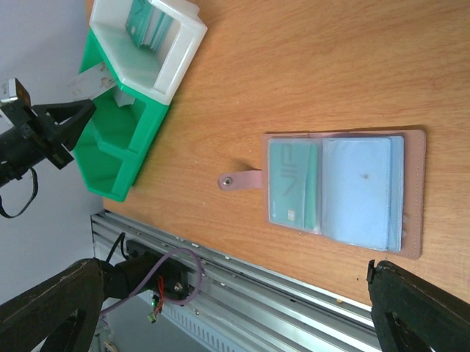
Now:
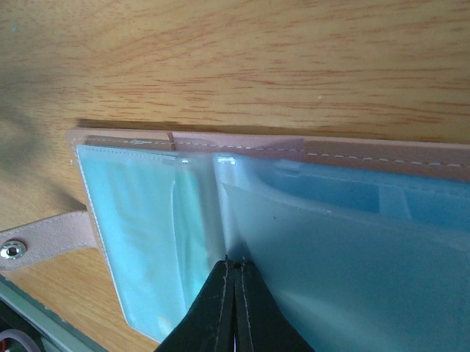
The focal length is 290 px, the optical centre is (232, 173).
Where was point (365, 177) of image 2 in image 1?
[356, 137]
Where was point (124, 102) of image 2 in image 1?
[282, 125]
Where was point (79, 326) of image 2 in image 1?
[223, 249]
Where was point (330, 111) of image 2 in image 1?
[347, 122]
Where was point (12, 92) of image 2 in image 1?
[227, 125]
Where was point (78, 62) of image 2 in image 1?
[265, 113]
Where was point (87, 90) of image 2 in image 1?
[266, 122]
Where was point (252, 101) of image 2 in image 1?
[327, 121]
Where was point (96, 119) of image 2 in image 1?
[268, 132]
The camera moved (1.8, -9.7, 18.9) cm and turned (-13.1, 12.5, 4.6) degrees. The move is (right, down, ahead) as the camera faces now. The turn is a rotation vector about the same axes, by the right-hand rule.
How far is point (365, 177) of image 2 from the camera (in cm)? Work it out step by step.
Same point in image 1: (356, 137)
Lens distortion: small
Corrected for the turn = (356, 137) rotated by (13.1, -12.5, -4.6) degrees = (285, 64)
Parallax in y = 64 - 177 = -113 px
Pixels from centre = 64 - 173 = -109 px
Depth = (focal length × move down - pixels from centre × move ahead) / parallax = (290 × (-9.7) - (-109) × 18.9) / (-113) = (-2813 - (-2060.1)) / (-113) = -752.9 / (-113) = 6.7 cm
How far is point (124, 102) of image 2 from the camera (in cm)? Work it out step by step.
Same point in image 1: (282, 125)
Lens distortion: small
Corrected for the turn = (282, 125) rotated by (13.1, -12.5, -4.6) degrees = (212, 52)
Parallax in x = 212 - 124 = 88 px
Pixels from centre = 212 - 232 = -20 px
Depth = (focal length × move right - pixels from centre × move ahead) / parallax = (290 × 1.8 - (-20) × 18.9) / 88 = (522 - (-378)) / 88 = 900 / 88 = 10.2 cm
